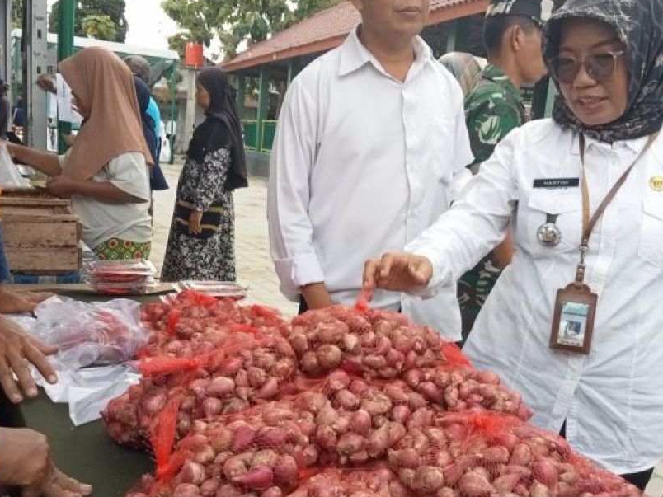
How wide is the id card badge at (574, 318), so I know how far to open the claw?

Probably around 0.07 m.

For my lab report, what is the width of the wooden crate at (39, 232)?

Close to 0.28 m.

Which of the soldier in camouflage uniform at (500, 112) and the plastic packaging at (89, 331) is at the front, depth-wise?

Pretty sure it's the plastic packaging.

How long is the eyeglasses at (590, 63) please?

My estimate is 0.13 m.

I want to know how far the id card badge at (574, 318) is from the camera.

The camera is 1.55 m from the id card badge at (574, 318).

i need the depth for the wooden crate at (39, 232)

2.59 m from the camera.

How far apart, point to point, are the wooden crate at (39, 232) and the id card badge at (574, 318)?

I'd say 1.65 m.

I'd like the distance from the camera to the woman in white uniform shirt at (627, 246).

It's roughly 1.54 m from the lens.

